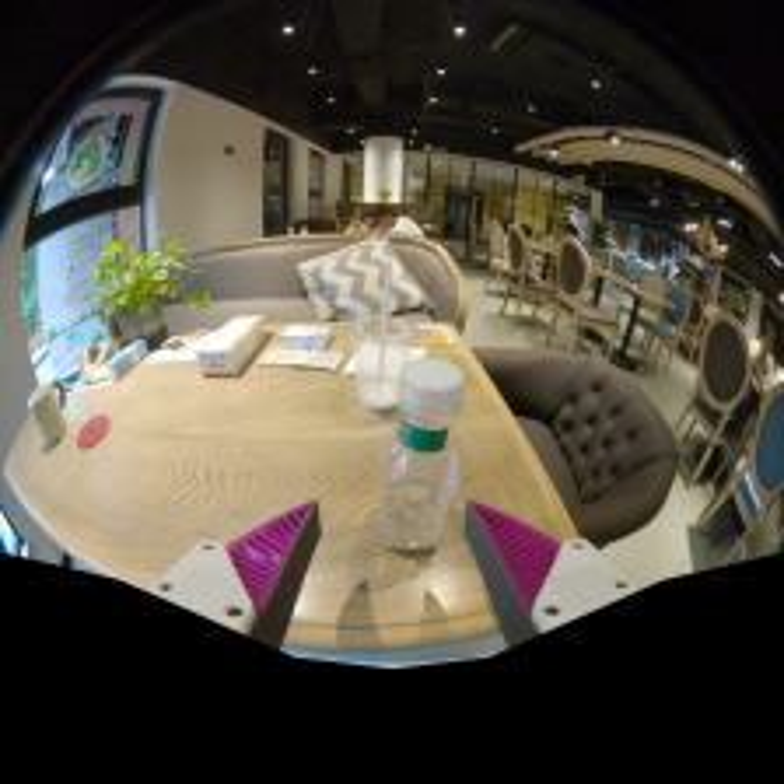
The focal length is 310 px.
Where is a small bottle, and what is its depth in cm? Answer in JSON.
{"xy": [421, 470], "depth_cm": 19.7}
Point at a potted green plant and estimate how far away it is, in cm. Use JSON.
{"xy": [155, 271], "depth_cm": 50.0}
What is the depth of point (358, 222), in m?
3.498
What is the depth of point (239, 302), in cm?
142.3
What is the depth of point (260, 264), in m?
1.412
